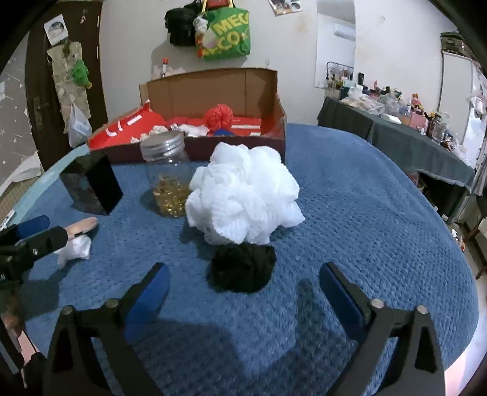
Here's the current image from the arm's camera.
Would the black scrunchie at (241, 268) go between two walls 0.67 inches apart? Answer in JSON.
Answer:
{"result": false}
